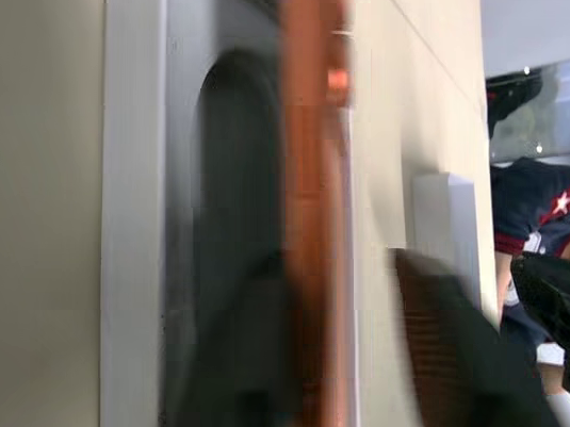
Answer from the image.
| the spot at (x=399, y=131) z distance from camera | 12.0 inches |
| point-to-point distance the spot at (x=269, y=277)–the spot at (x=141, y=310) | 1.4 inches |
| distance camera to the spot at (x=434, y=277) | 3.2 inches |
